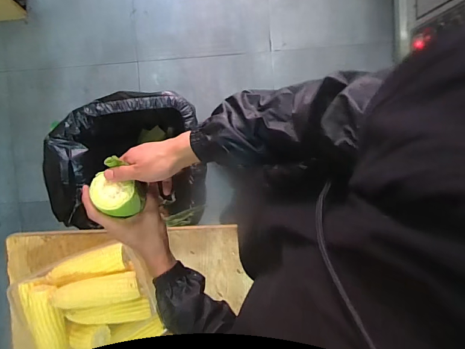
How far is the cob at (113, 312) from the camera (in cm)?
71.5
